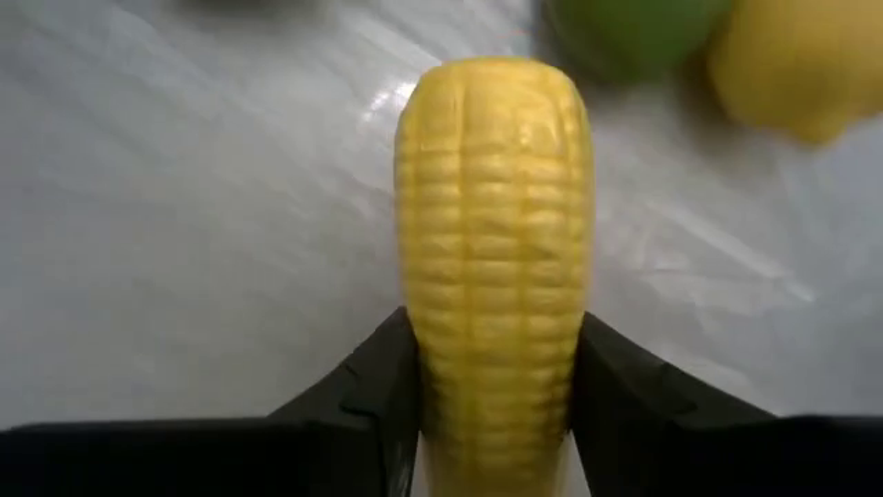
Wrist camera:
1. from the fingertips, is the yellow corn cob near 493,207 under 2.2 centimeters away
no
